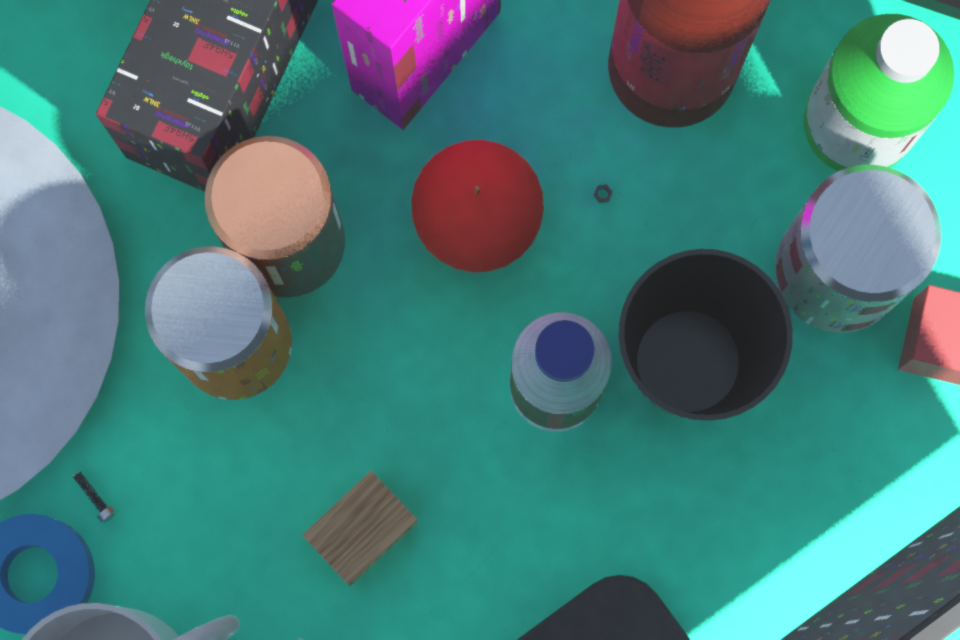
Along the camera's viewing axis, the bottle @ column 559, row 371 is 1064 mm out.
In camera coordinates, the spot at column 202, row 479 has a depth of 1195 mm.
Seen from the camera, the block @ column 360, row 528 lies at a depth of 1168 mm.
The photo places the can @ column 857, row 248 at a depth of 1103 mm.
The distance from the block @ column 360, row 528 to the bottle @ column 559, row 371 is 174 mm.
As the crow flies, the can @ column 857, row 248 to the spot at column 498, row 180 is 198 mm.
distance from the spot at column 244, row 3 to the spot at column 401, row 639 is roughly 362 mm
